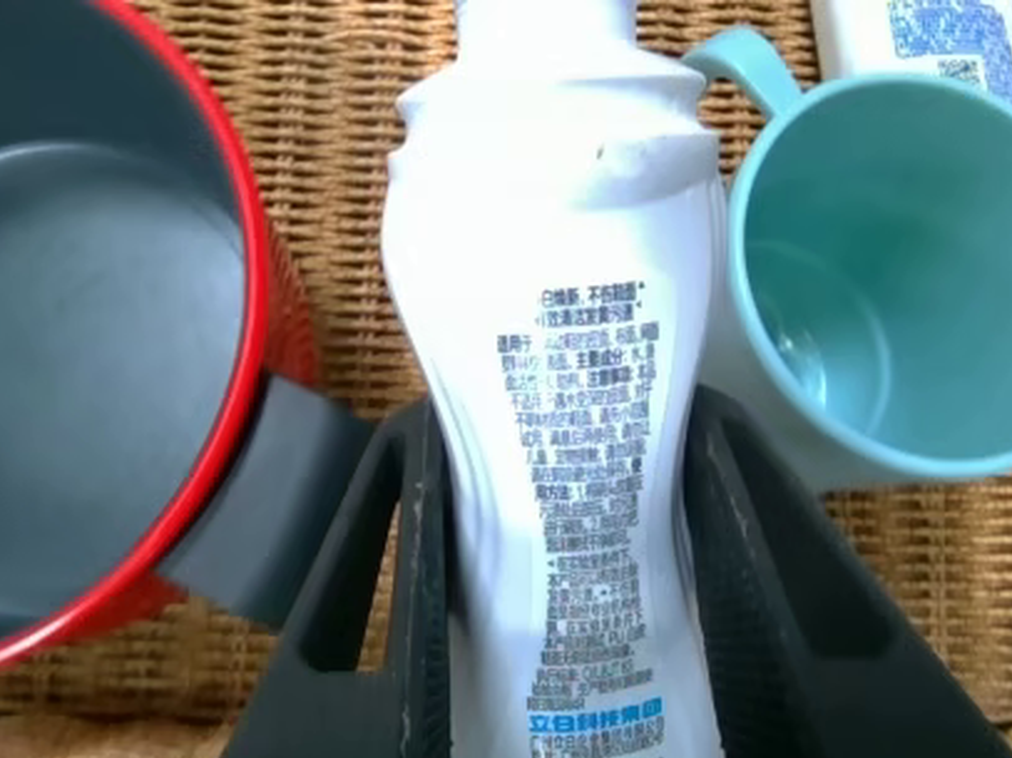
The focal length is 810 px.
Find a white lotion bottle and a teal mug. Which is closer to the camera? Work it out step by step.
White lotion bottle: at (570, 473), depth ≈ 10.3 cm
Teal mug: at (931, 274), depth ≈ 19.7 cm
Comparison: 10.3 < 19.7
Answer: white lotion bottle
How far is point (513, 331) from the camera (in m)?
0.100
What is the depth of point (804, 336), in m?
0.227
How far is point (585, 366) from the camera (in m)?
0.101
